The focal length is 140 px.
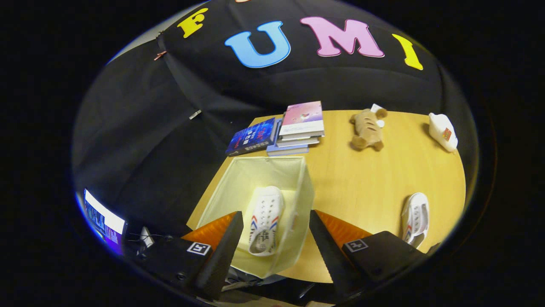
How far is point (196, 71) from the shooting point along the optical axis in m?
0.650

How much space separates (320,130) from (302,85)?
15.28 inches

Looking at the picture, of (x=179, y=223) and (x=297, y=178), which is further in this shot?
(x=179, y=223)

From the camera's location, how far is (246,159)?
335mm

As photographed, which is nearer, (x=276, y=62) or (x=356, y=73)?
(x=356, y=73)

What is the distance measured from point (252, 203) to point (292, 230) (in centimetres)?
22.8

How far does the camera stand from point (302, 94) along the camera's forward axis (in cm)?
67.6

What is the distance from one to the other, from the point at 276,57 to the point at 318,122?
45.8 centimetres

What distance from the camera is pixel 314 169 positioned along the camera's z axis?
447mm

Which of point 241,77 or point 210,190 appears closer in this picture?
point 210,190

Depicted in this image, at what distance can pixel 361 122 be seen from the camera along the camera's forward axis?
0.431 meters

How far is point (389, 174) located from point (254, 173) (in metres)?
0.409

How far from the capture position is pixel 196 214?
48.2cm

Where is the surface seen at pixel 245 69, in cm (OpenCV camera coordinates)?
(-17.4, -57.2, 61.2)

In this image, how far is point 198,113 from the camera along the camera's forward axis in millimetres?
877

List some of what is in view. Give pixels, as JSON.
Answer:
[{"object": "white shoe", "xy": [265, 219]}]

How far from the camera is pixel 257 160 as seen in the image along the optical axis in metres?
0.325

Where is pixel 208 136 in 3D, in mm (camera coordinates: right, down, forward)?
(-517, -194, 966)
